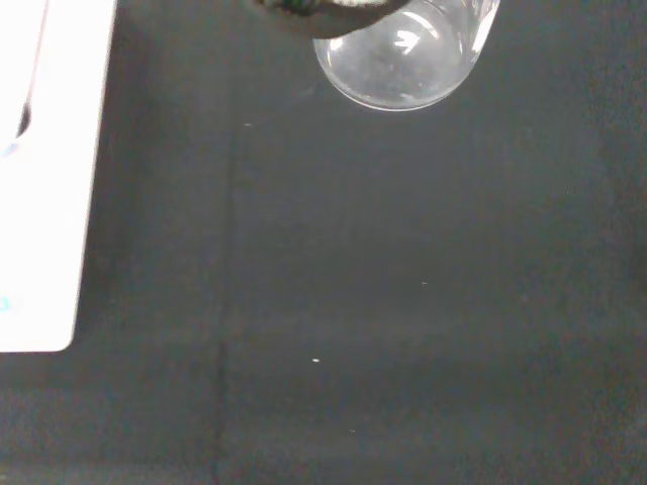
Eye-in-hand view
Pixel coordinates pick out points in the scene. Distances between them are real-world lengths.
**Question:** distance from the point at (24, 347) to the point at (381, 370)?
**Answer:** About 7.1 inches.

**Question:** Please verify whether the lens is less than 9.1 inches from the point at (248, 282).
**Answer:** Nope.

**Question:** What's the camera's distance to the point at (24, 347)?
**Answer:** 12.3 inches or so.

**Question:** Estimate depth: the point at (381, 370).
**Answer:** Depth: 12.6 inches.

